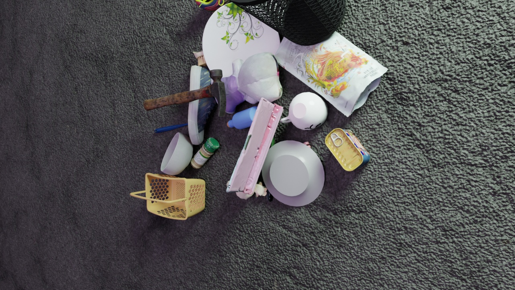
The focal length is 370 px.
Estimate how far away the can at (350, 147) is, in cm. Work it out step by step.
Edge pixels: (332, 129), (361, 167)
True size ≈ 10.7 cm
Size in the image = √((361 − 332)² + (167 − 129)²) = 48 px
Distance = focal length × true size / size in the image = 370 × 10.7 / 48 = 82.5 cm
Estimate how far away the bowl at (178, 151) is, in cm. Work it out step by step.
Edge pixels: (187, 136), (168, 174)
True size ≈ 13.1 cm
Size in the image = √((187 − 168)² + (174 − 136)²) = 42 px
Distance = focal length × true size / size in the image = 370 × 13.1 / 42 = 115.4 cm
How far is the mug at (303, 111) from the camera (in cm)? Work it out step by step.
Edge pixels: (317, 94), (298, 128)
True size ≈ 9.4 cm
Size in the image = √((317 − 298)² + (128 − 94)²) = 39 px
Distance = focal length × true size / size in the image = 370 × 9.4 / 39 = 89.2 cm
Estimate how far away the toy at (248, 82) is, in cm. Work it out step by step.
Edge pixels: (225, 89), (279, 73)
True size ≈ 14.8 cm
Size in the image = √((279 − 225)² + (89 − 73)²) = 56 px
Distance = focal length × true size / size in the image = 370 × 14.8 / 56 = 97.8 cm
